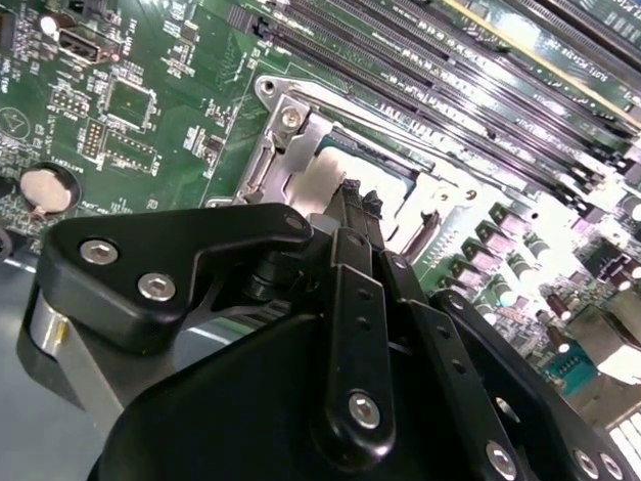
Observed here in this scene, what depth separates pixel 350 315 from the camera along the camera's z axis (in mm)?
82

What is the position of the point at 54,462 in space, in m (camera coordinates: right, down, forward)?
(-0.154, 0.129, 0.233)

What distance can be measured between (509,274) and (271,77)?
14.0 centimetres

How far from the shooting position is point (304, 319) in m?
0.086

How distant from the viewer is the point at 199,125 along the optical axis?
0.521 ft

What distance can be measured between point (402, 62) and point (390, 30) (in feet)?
0.039

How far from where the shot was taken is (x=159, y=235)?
8.2cm

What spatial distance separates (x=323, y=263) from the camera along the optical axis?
11.1cm

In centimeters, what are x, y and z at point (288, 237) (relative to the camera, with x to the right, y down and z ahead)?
(-0.8, -0.1, 10.5)

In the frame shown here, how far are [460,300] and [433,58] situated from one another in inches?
3.37

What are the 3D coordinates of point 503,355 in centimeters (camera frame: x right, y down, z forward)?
(4.6, 2.9, 10.2)

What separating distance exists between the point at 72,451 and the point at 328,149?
23.1cm

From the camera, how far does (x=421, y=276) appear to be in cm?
19.4

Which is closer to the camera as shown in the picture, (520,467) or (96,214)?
(520,467)

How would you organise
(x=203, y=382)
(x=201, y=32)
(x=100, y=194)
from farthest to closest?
1. (x=100, y=194)
2. (x=201, y=32)
3. (x=203, y=382)

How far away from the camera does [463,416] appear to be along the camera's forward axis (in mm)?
70

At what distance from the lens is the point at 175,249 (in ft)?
0.267

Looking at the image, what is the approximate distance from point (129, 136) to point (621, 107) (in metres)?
0.192

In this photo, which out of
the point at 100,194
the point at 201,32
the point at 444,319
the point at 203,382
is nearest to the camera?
the point at 203,382

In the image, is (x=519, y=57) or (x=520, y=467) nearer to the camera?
(x=520, y=467)

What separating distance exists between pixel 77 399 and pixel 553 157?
17.6cm

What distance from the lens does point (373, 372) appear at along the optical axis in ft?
0.233
